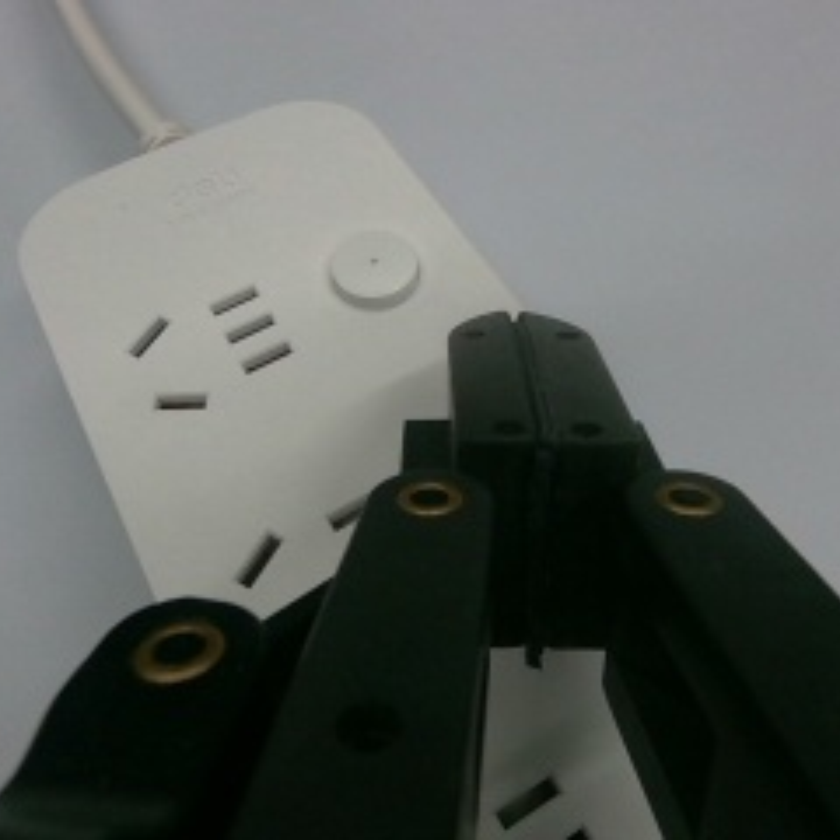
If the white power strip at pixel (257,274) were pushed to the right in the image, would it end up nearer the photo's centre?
yes
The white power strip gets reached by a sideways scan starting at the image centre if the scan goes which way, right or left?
left
